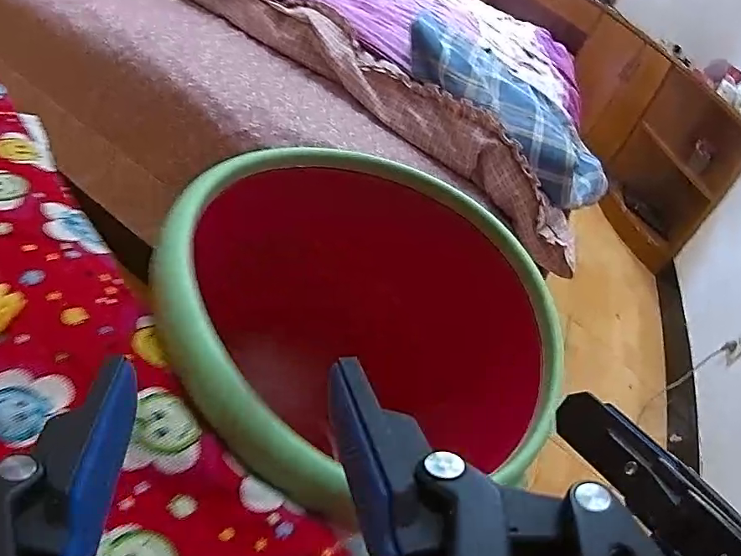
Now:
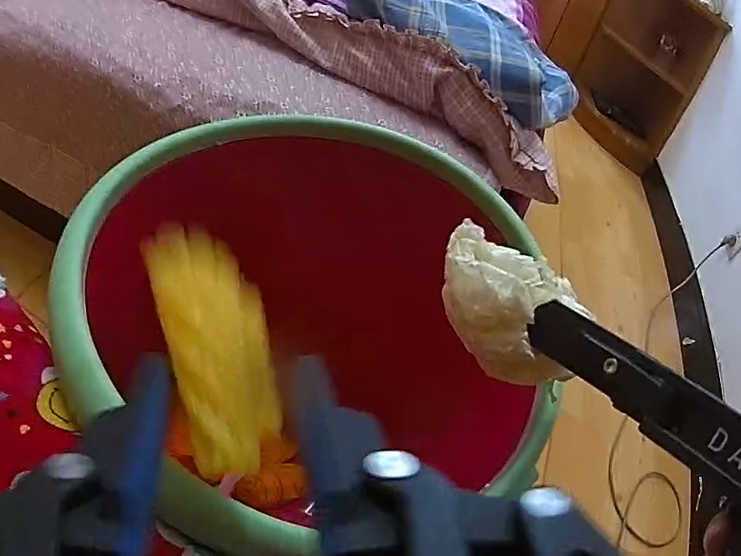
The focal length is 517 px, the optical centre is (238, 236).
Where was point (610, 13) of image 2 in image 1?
[652, 111]
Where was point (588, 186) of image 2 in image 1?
[604, 275]
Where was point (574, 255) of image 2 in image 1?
[579, 337]
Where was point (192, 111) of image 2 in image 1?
[258, 138]
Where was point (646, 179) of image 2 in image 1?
[661, 279]
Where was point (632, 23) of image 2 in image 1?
[671, 124]
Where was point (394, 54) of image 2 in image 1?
[447, 119]
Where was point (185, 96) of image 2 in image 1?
[253, 124]
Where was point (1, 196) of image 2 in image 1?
hidden
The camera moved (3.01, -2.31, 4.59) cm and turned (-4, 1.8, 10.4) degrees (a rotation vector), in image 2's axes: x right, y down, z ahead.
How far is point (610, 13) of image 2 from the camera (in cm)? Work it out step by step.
In image 1: (652, 111)
Lens distortion: too large to triangulate
Estimated depth ~ 174.3 cm
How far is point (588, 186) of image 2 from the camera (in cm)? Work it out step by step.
In image 1: (604, 275)
Lens distortion: too large to triangulate
Estimated depth ~ 152.0 cm
